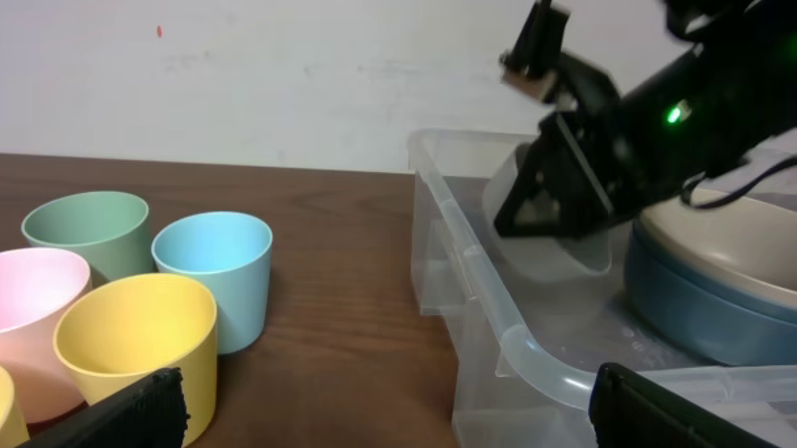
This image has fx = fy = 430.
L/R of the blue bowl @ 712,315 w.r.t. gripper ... right
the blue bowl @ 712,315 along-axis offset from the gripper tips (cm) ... 17.5
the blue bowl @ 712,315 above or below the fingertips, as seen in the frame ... above
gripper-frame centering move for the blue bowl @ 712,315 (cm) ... 23.7 right, 11.0 down
